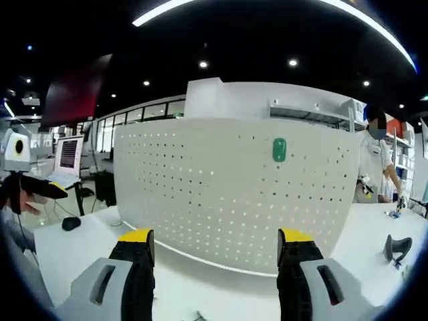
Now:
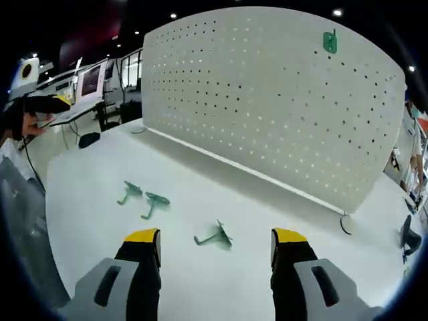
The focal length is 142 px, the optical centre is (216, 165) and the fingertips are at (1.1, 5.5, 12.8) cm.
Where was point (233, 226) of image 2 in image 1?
[208, 311]
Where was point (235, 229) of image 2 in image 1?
[210, 312]
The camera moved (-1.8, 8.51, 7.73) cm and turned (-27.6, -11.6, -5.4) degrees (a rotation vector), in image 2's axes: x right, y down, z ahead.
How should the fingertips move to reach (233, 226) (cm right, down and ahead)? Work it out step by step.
Match in image 1: (208, 311)
Lens distortion: too large to triangulate
Depth by eye ≈ 19.8 cm
Right of the camera ≈ 2.6 cm
Down from the camera ≈ 9.3 cm
From the fingertips = (right, down, depth) - fingertips = (2.6, 9.3, 19.8) - (1.1, 5.5, 12.8) = (1.5, 3.8, 7.0) cm
Is that point where the fingertips would close? no
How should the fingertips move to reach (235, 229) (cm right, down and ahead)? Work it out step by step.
Match in image 1: (210, 312)
Lens distortion: too large to triangulate
Depth by eye ≈ 19.5 cm
Right of the camera ≈ 2.9 cm
Down from the camera ≈ 9.5 cm
From the fingertips = (right, down, depth) - fingertips = (2.9, 9.5, 19.5) - (1.1, 5.5, 12.8) = (1.8, 4.0, 6.7) cm
Is that point where the fingertips would close? no
